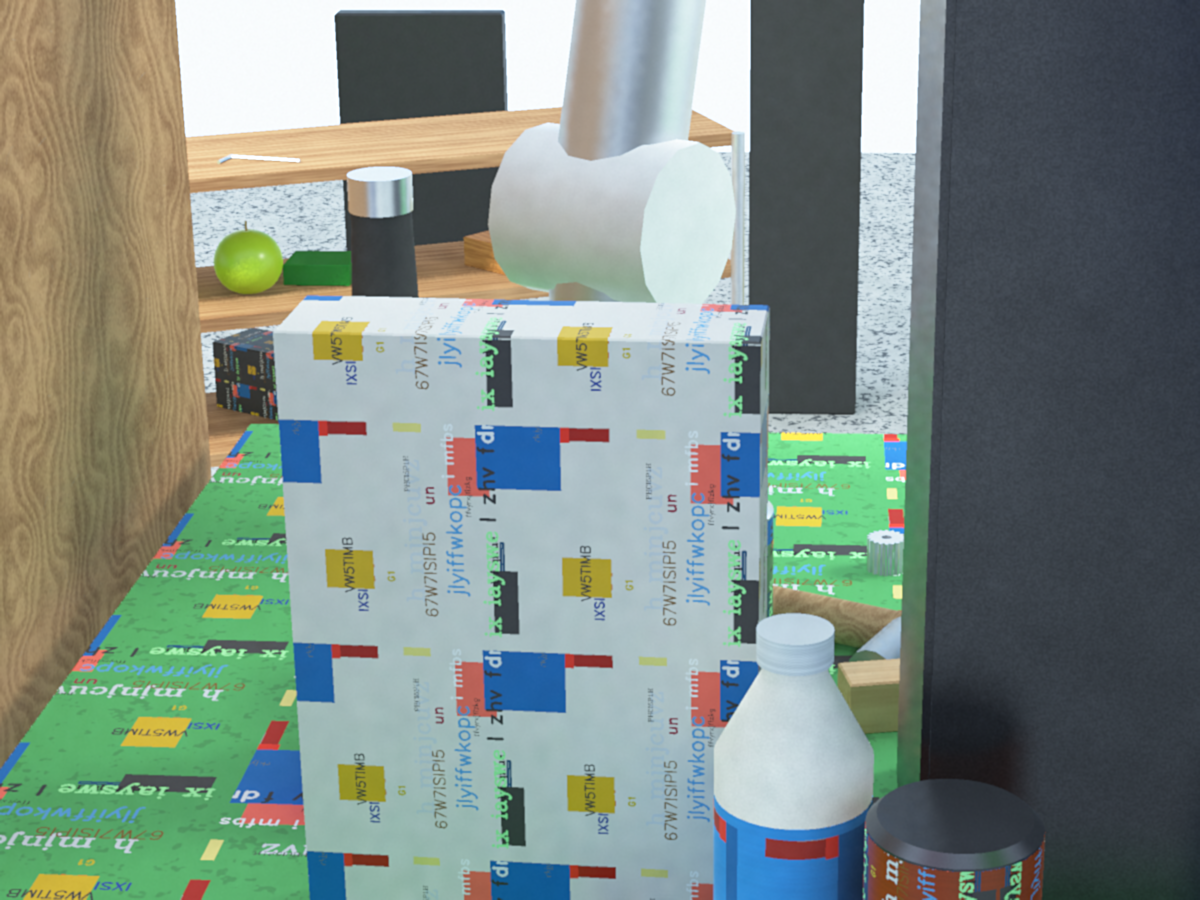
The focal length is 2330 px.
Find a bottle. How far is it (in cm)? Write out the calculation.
Pixel: (792, 776)
Edges: (714, 756), (873, 756)
Span in the image = 873 − 714 = 159 px
Physical span ≈ 6.2 cm
Distance = focal length × physical span ÷ span in the image = 2330 × 6.2 ÷ 159 = 90.9 cm
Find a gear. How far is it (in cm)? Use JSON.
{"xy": [885, 553], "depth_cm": 138.9}
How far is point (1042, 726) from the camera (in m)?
0.898
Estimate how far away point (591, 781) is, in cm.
97.1
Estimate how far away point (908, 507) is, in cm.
106.5
